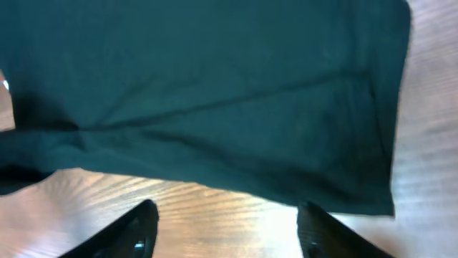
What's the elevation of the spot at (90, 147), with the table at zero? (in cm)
2.0

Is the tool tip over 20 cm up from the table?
no

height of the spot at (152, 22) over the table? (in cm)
0.0

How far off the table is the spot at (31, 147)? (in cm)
4.6

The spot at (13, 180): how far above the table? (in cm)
6.9

